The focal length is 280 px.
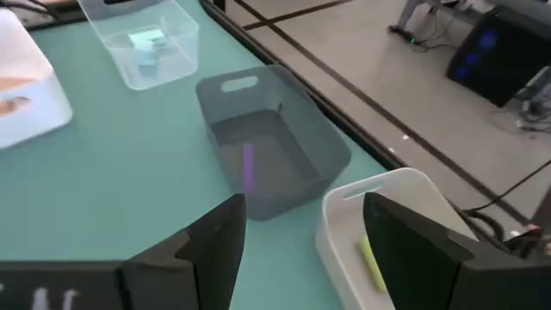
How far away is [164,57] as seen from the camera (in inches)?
17.04

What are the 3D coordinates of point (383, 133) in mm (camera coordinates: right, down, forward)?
(637, -136, 1654)

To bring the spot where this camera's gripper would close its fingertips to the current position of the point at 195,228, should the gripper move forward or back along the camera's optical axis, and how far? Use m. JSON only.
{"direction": "back", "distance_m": 0.036}

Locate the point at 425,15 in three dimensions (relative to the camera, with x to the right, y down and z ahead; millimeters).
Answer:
(1418, -1347, 2620)

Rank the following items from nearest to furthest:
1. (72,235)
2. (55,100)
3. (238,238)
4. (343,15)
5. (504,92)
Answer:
1. (238,238)
2. (72,235)
3. (55,100)
4. (504,92)
5. (343,15)

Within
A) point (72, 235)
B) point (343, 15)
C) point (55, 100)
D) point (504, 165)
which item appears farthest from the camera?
point (343, 15)

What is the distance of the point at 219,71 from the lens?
0.505 m

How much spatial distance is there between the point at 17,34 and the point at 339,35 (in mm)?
2224

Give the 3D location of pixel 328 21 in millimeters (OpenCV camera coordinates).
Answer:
(445, -1154, 2372)

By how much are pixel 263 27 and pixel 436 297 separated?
2.367 metres

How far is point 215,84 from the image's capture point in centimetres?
37.9

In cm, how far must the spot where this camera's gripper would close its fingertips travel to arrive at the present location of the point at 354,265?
25.2

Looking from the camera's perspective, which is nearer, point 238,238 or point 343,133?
point 238,238

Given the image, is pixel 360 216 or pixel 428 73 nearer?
pixel 360 216

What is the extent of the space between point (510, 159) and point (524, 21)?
2.755ft

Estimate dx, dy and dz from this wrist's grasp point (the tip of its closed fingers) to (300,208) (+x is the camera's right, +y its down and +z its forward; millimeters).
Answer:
(21, 49, 252)

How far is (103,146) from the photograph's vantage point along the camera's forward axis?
381 millimetres

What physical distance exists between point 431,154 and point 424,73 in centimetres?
81.7

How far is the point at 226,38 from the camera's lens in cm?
57.0

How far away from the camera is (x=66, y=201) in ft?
1.076

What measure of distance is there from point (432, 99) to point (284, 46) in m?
1.115

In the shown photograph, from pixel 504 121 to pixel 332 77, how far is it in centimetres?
120.0

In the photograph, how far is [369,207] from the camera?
99mm

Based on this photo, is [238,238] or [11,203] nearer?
[238,238]

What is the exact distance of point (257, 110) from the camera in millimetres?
451

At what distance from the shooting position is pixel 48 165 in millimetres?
353

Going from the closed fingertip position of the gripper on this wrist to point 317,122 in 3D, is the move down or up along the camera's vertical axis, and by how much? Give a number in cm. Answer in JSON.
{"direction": "up", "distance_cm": 6.4}
